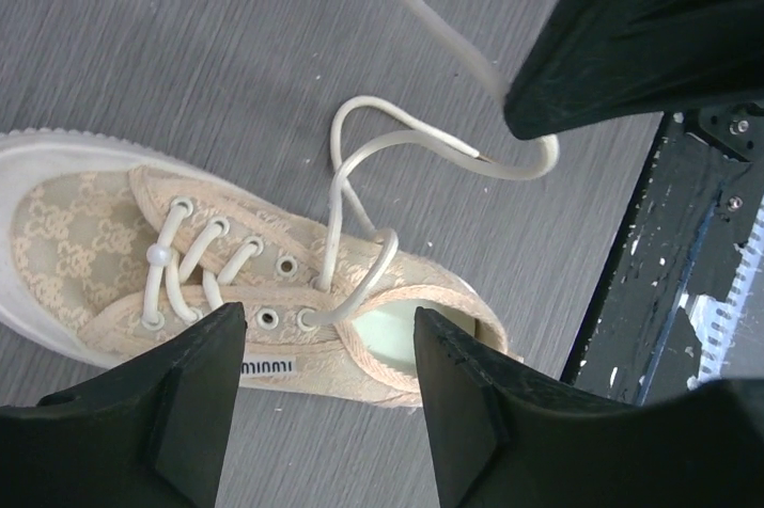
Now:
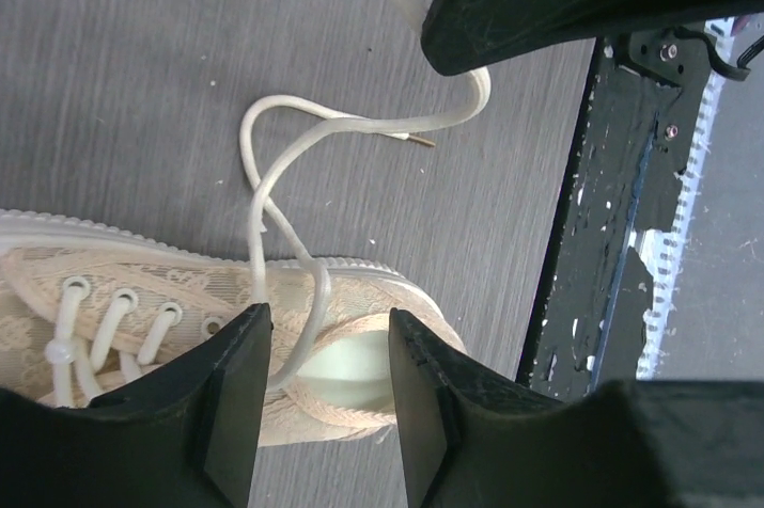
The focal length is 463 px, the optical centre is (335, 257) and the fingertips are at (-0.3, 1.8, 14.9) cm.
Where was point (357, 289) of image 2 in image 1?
[416, 263]
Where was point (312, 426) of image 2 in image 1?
[354, 377]
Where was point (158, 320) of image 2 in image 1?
[241, 250]
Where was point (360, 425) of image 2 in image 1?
[399, 386]
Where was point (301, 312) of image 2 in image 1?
[365, 268]
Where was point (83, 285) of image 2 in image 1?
[188, 206]
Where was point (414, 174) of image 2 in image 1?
[477, 191]
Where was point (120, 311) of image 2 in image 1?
[212, 234]
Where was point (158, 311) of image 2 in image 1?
[244, 241]
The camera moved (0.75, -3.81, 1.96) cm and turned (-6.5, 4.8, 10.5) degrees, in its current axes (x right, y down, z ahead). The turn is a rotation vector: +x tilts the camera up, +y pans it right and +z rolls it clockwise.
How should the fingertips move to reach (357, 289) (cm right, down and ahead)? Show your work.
Same point in image 1: (416, 263)
Lens distortion: small
Without the rotation = (416, 263) rotated by (6.5, -4.8, -10.5) degrees = (372, 199)
Parallax in y = 199 - 289 = -90 px
Pixels from centre = 199 - 257 = -58 px
Depth = (focal length * move down - pixels from centre * move ahead) / parallax = (463 * (-3.81) - (-58) * 1.96) / (-90) = (-1764.03 - (-113.68)) / (-90) = -1650.35 / (-90) = 18.3 cm
Right of the camera = (x - centre x) * depth / focal length = (357 - 335) * 18.3 / 463 = 0.9 cm
Down from the camera = (y - centre y) * depth / focal length = (289 - 257) * 18.3 / 463 = 1.3 cm
From the fingertips = (right, down, depth) - fingertips = (0.9, 1.3, 18.3) - (-0.3, 1.8, 14.9) = (1.2, -0.5, 3.4) cm
Would closing now pinch that exact spot? no
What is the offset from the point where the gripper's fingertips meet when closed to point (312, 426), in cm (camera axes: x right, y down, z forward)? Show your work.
Same point in image 1: (354, 377)
Lens distortion: small
Without the rotation = (354, 377) rotated by (6.5, -4.8, -10.5) degrees = (332, 321)
Parallax in y = 321 - 426 = -105 px
Pixels from centre = 321 - 257 = 64 px
Depth = (focal length * move down - pixels from centre * move ahead) / parallax = (463 * (-3.81) - 64 * 1.96) / (-105) = (-1764.03 - 125.44) / (-105) = -1889.47 / (-105) = 18.0 cm
Right of the camera = (x - centre x) * depth / focal length = (312 - 335) * 18.0 / 463 = -0.9 cm
Down from the camera = (y - centre y) * depth / focal length = (426 - 257) * 18.0 / 463 = 6.6 cm
From the fingertips = (right, down, depth) - fingertips = (-0.9, 6.6, 18.0) - (-0.3, 1.8, 14.9) = (-0.6, 4.8, 3.1) cm
Would closing now pinch that exact spot? no
